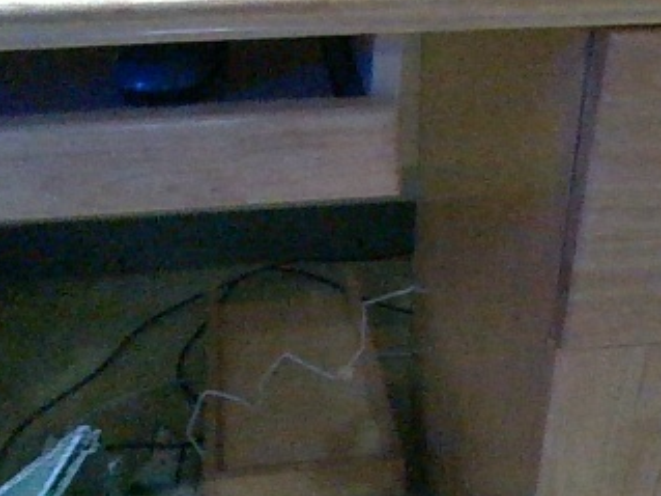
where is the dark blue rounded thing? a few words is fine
in the open space under the desktop
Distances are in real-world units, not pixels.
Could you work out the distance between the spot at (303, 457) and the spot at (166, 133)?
around 695 millimetres
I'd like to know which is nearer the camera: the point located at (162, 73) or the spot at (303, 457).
the point located at (162, 73)
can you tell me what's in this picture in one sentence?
it's a dim, grainy view of a wooden desk with a shelf or drawer under the top and some dark and white cables hanging below.
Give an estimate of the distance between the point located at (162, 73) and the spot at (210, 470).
around 698 millimetres
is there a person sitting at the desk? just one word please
no
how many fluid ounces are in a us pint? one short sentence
there are 16 us fluid ounces in a us pint.
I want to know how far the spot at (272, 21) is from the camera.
around 379 millimetres
